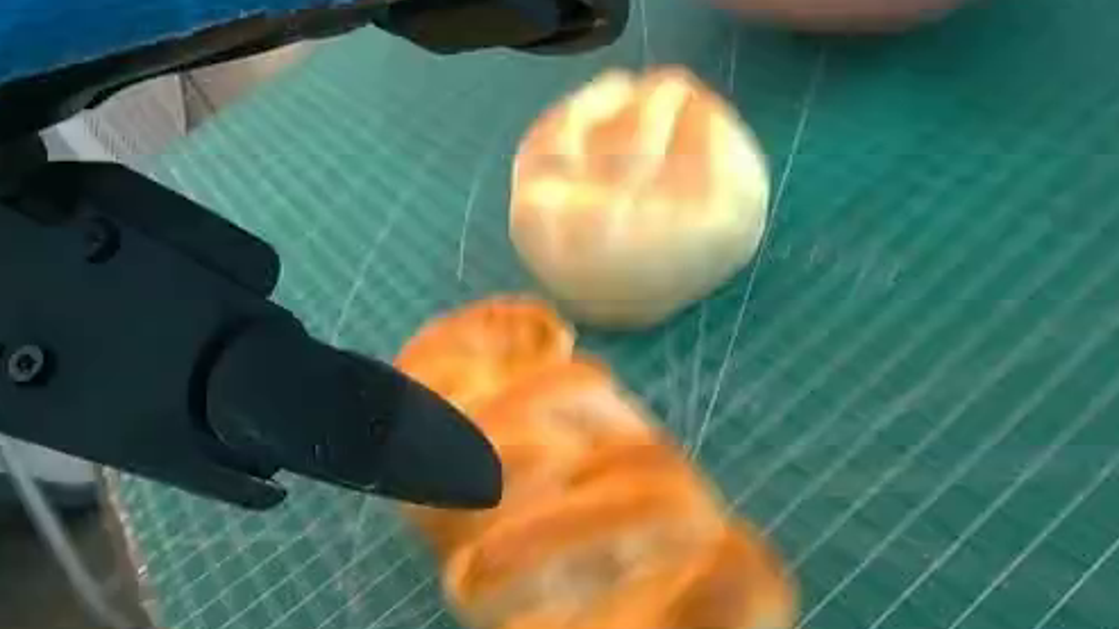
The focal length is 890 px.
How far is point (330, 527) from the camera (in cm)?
24.8
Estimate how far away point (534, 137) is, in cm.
27.9
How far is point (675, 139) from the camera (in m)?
0.25
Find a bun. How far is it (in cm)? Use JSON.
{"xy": [641, 194], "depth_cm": 24.6}
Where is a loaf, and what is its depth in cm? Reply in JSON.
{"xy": [595, 571], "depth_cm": 16.5}
